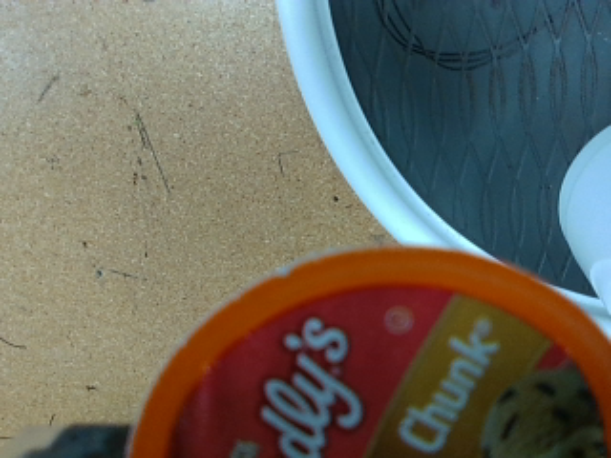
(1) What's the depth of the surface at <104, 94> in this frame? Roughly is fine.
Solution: Maybe 391 millimetres.
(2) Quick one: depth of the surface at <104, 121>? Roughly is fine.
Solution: The camera is 400 millimetres from the surface at <104, 121>.
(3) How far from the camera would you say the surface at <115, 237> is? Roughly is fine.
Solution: Estimated at 440 millimetres.
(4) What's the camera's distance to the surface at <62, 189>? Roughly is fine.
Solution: Maybe 426 millimetres.
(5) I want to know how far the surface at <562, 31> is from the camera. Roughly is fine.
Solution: Roughly 190 millimetres from the viewpoint.
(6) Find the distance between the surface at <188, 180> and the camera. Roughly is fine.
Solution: Roughly 415 millimetres.
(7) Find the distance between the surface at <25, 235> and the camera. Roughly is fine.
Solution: 446 millimetres, roughly.
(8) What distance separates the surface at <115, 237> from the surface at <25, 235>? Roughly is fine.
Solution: ~70 millimetres
